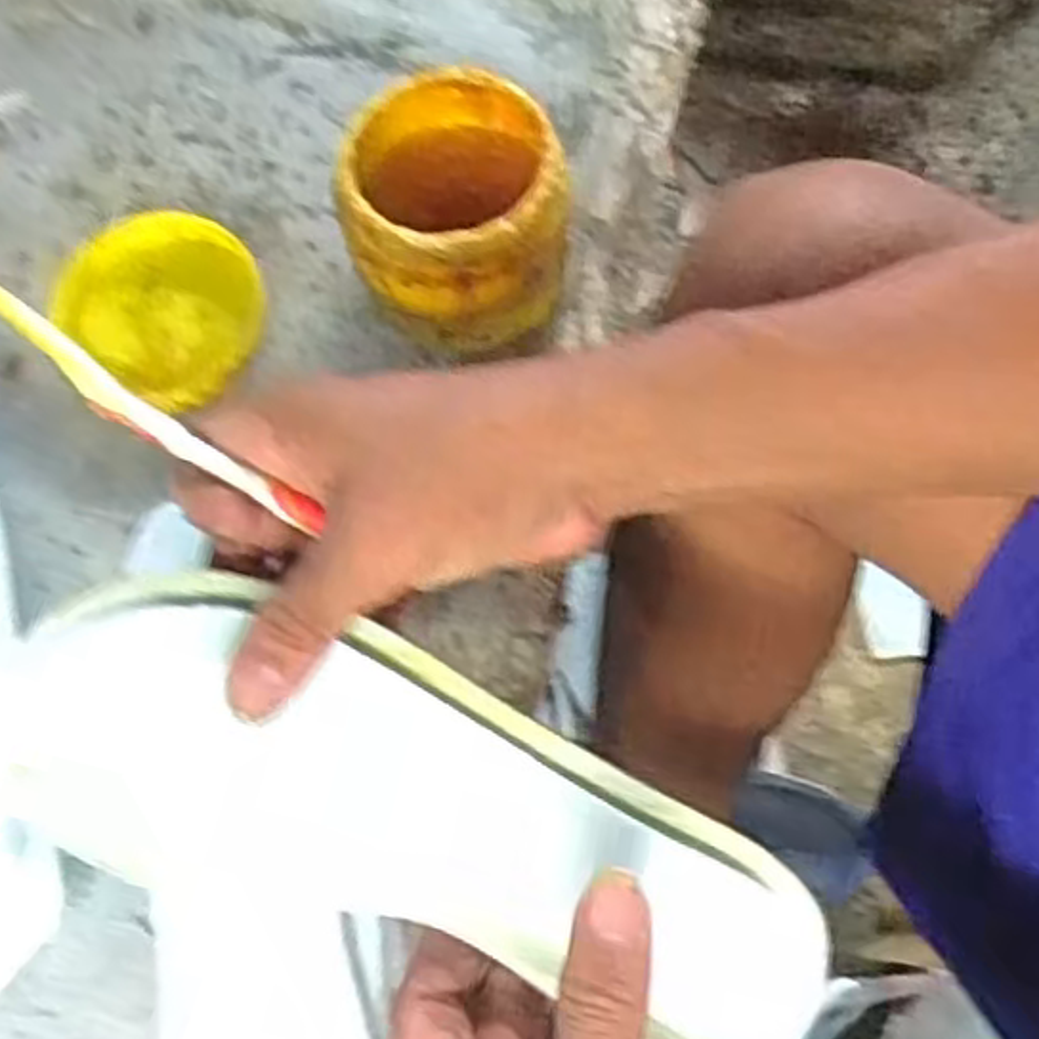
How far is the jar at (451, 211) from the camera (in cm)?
51.1
